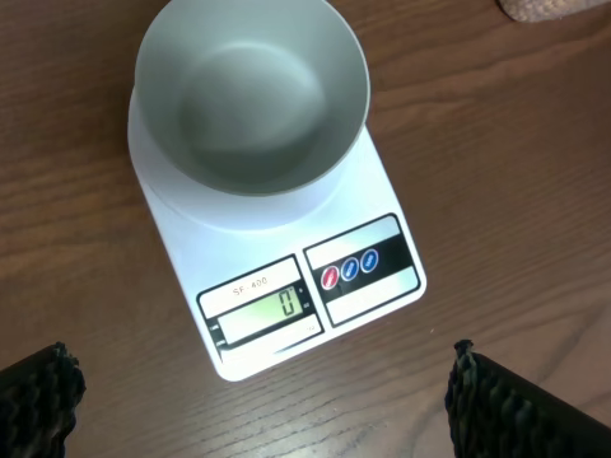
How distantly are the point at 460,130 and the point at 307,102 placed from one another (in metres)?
0.135

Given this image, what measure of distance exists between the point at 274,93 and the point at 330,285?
0.126 meters

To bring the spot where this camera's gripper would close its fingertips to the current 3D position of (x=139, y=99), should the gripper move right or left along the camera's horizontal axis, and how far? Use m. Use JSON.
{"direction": "left", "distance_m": 0.072}

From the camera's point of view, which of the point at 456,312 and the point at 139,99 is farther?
the point at 456,312

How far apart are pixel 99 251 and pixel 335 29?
0.198 m

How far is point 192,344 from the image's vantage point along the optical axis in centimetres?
26.7

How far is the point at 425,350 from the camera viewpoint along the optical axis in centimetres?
29.8

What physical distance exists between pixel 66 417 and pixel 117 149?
0.217m

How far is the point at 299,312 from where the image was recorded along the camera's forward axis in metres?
0.266

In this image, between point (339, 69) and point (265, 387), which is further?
point (265, 387)

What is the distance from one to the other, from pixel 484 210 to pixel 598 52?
0.170 meters

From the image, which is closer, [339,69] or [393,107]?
[339,69]

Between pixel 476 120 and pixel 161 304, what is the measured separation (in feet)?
0.880

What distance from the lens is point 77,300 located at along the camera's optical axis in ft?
0.837

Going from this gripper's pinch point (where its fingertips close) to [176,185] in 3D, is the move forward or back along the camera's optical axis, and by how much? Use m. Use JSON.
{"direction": "forward", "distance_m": 0.133}

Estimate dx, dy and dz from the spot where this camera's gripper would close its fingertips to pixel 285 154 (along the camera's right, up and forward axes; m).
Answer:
(-0.003, 0.078, 0.152)

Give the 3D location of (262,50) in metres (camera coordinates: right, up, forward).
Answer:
(-0.027, 0.109, 0.251)

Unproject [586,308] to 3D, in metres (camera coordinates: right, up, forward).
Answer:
(0.209, -0.060, 0.327)

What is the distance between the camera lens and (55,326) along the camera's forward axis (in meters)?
0.251

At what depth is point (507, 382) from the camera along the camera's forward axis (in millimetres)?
85

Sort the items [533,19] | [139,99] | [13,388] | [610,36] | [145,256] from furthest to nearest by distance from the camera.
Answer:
[610,36], [533,19], [145,256], [139,99], [13,388]

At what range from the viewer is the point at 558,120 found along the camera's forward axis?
1.118 feet

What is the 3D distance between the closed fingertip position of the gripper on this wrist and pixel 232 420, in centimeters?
19.9

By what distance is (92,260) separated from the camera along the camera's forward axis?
0.260 meters

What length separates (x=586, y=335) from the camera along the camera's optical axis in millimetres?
325

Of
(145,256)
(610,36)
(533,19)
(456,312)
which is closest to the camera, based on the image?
(145,256)

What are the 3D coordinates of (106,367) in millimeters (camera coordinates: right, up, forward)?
(-129, -89, 255)
